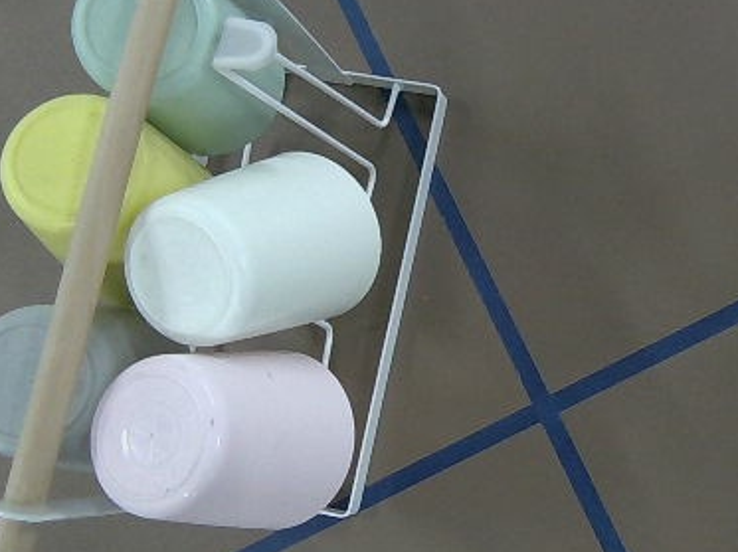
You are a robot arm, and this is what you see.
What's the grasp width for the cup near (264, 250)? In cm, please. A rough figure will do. That'd be about 6 centimeters.
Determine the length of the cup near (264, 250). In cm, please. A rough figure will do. It measures roughly 10 centimeters.
